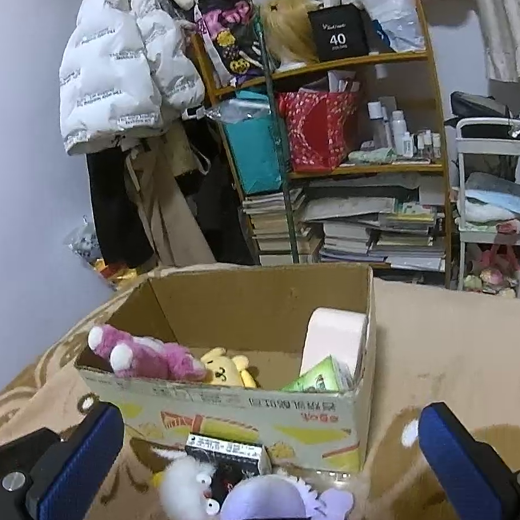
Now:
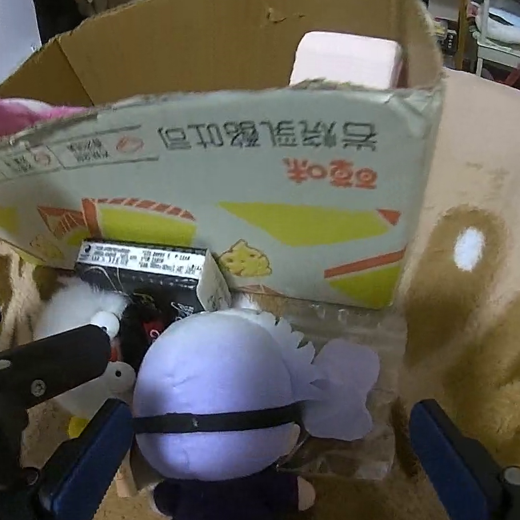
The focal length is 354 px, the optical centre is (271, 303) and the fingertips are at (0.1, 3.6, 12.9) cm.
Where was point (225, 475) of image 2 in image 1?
out of view
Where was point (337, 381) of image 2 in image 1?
[329, 508]
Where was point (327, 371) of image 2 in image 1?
[324, 503]
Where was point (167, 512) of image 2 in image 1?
out of view
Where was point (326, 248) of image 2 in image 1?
[321, 445]
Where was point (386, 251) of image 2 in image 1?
[349, 445]
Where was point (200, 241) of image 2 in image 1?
[259, 441]
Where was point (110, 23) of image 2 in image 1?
[187, 278]
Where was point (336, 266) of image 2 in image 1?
[327, 452]
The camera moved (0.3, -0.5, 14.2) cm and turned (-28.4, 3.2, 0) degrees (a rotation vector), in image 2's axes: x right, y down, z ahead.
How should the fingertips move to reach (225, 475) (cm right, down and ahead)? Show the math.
Same point in image 1: out of view, so can't triangulate
Depth ≈ 11.0 cm
Right of the camera ≈ -1.6 cm
Down from the camera ≈ 5.9 cm
Offset = (right, down, depth) - fingertips = (-1.6, 5.9, 11.0) - (0.1, 3.6, 12.9) = (-1.7, 2.3, -1.9) cm
Would closing now pinch that exact spot? maybe
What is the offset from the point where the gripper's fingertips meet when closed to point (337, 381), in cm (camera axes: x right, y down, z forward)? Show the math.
Same point in image 1: (329, 508)
Lens distortion: too large to triangulate
Depth ≈ 13.5 cm
Right of the camera = (x - centre x) · depth / focal length = (337 - 271) · 13.5 / 354 = 2.5 cm
Down from the camera = (y - centre y) · depth / focal length = (381 - 303) · 13.5 / 354 = 3.0 cm
Offset = (right, down, depth) - fingertips = (2.5, 3.0, 13.5) - (0.1, 3.6, 12.9) = (2.4, -0.6, 0.6) cm
Would closing now pinch that exact spot? maybe
